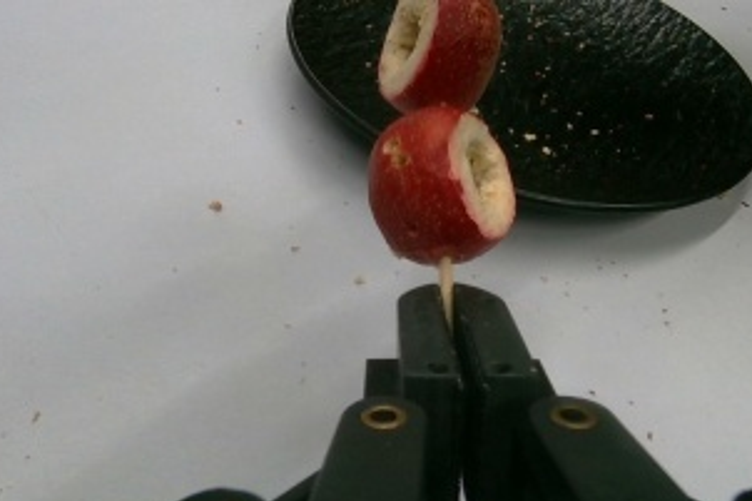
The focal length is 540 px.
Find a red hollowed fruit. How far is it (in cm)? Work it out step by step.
Pixel: (439, 180)
Opposite edges: (441, 108), (441, 257)
Apparent span = 257 - 108 = 149 px
True span ≈ 2.3 cm
Distance from the camera = focal length × true span / apparent span = 540 × 2.3 / 149 = 8.3 cm
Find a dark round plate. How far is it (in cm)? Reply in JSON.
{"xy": [623, 113], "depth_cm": 23.7}
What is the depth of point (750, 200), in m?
0.23
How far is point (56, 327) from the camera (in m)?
0.15
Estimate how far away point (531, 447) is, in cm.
6.8
